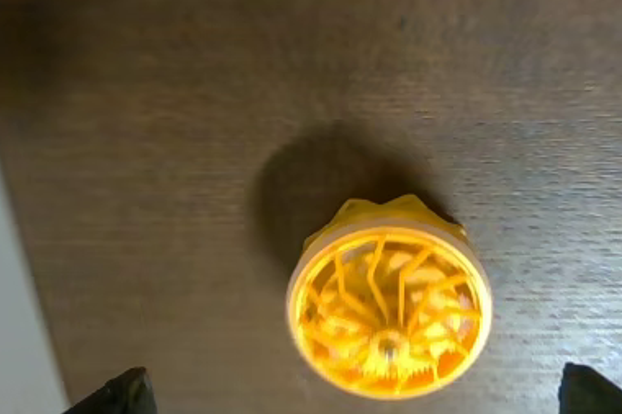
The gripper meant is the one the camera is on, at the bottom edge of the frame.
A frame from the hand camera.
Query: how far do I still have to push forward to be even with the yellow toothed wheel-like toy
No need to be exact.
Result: 0.04 meters.
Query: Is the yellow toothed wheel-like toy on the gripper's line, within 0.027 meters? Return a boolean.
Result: True
